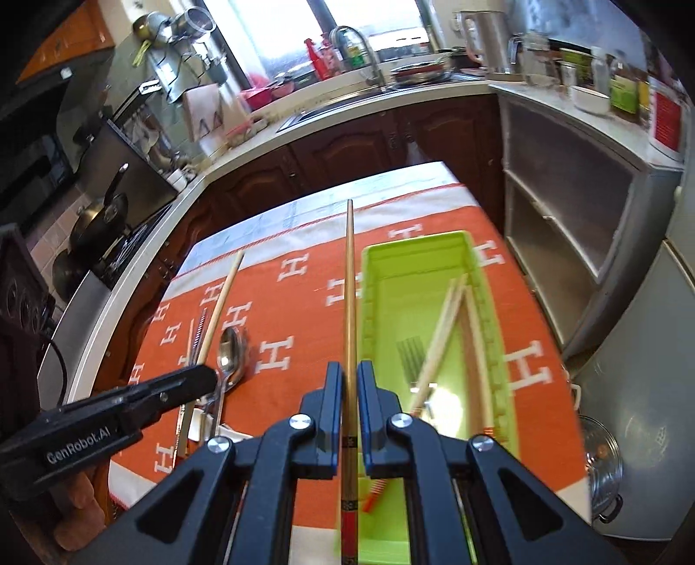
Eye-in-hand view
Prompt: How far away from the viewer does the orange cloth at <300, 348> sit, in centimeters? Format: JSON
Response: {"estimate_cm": 29.6}

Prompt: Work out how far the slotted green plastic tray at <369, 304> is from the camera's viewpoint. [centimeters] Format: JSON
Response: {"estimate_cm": 26.4}

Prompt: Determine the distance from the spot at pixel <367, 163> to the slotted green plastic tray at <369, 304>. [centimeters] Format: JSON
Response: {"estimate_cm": 73.4}

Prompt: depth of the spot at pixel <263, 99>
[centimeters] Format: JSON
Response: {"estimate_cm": 104.0}

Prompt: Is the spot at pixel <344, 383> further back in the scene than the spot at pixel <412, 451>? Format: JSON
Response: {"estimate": true}

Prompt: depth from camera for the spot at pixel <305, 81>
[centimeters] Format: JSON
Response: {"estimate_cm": 101.4}

